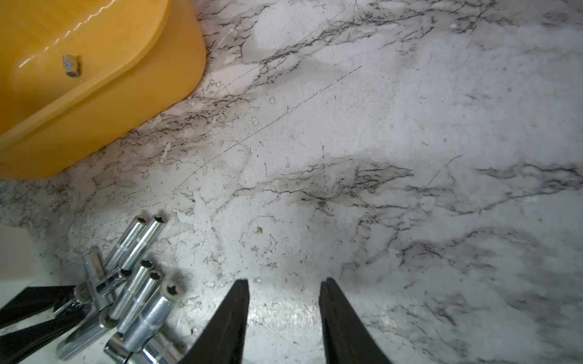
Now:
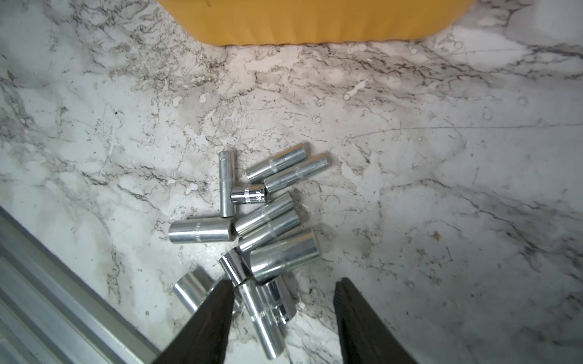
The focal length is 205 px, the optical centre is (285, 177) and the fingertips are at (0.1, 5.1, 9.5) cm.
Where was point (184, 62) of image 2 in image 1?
[39, 199]
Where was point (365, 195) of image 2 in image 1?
[201, 228]
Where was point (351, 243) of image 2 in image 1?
[206, 273]
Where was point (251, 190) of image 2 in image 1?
[112, 276]
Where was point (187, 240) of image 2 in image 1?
[73, 352]
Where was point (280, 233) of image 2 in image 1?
[146, 298]
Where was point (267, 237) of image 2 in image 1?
[137, 308]
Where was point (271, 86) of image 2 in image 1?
[107, 182]
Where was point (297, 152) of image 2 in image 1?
[134, 226]
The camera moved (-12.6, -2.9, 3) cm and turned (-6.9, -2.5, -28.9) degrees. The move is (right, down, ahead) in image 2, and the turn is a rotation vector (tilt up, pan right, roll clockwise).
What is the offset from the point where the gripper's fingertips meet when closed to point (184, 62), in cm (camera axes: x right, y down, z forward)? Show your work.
Same point in image 1: (39, 199)
Lens distortion: small
Without the rotation = (39, 199) rotated by (6.9, 2.5, 28.9) degrees = (78, 58)
Shift in x = 78 - 184 = -106 px
Pixels from centre = 78 - 285 = -207 px
Depth = (focal length * move right - pixels from centre * move ahead) / shift = (205 * (-12.6) - (-207) * 3) / (-106) = (-2583 - (-621)) / (-106) = -1962 / (-106) = 18.5 cm
Right of the camera: about -9.1 cm
Down from the camera: about -9.7 cm
Offset = (right, down, depth) - fingertips = (-9.1, -9.7, 18.5) - (0.1, 5.1, 9.5) = (-9.2, -14.8, 9.0) cm
Between the fingers? no
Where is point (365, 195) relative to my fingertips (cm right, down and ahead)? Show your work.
Same point in image 1: (201, 228)
Lens distortion: small
Without the rotation = (201, 228) rotated by (6.9, 2.5, 28.9) degrees = (204, 160)
Shift in x = 204 - 365 = -161 px
Pixels from centre = 204 - 285 = -81 px
Depth = (focal length * move right - pixels from centre * move ahead) / shift = (205 * (-12.6) - (-81) * 3) / (-161) = (-2583 - (-243)) / (-161) = -2340 / (-161) = 14.5 cm
Right of the camera = (x - centre x) * depth / focal length = (365 - 285) * 14.5 / 205 = 5.7 cm
Down from the camera = (y - centre y) * depth / focal length = (195 - 177) * 14.5 / 205 = 1.3 cm
Offset = (right, down, depth) - fingertips = (5.7, 1.3, 14.5) - (0.1, 5.1, 9.5) = (5.6, -3.8, 5.0) cm
Between the fingers? no
